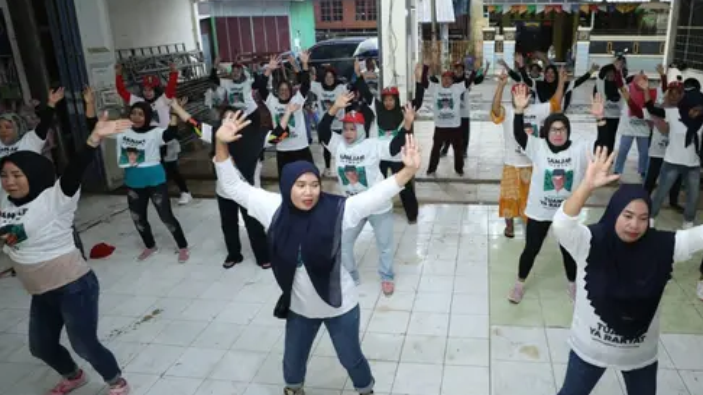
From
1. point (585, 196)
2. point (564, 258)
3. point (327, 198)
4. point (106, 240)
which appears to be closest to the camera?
point (585, 196)

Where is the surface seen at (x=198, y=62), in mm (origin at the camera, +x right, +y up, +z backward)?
(-3023, 2691, -10340)

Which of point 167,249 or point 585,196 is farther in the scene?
point 167,249

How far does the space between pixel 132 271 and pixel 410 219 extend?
116 inches

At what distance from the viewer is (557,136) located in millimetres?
3638

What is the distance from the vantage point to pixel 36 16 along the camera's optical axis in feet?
22.3

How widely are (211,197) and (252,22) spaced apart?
11.4 metres

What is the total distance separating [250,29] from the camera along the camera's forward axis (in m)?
16.9

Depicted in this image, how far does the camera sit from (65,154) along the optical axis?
7.25 m

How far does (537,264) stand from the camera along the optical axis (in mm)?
4776

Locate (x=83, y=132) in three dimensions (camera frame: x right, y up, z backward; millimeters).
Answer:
(-3630, 895, -7210)

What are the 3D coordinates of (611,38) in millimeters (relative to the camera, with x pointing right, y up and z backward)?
(8627, 5282, -16223)

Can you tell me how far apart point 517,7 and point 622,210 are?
563 inches

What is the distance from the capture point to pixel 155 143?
16.0 feet

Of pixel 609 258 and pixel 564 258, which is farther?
pixel 564 258

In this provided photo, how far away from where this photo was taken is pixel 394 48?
5815mm

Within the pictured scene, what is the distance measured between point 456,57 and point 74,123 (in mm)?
11883

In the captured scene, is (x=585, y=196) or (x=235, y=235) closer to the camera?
(x=585, y=196)

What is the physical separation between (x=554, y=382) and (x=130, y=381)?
2.76 metres

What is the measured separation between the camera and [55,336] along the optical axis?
3.24m

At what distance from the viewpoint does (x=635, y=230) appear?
6.79ft

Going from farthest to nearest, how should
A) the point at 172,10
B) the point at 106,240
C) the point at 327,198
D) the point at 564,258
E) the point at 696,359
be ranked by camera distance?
1. the point at 172,10
2. the point at 106,240
3. the point at 564,258
4. the point at 696,359
5. the point at 327,198

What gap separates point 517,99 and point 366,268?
7.15 feet
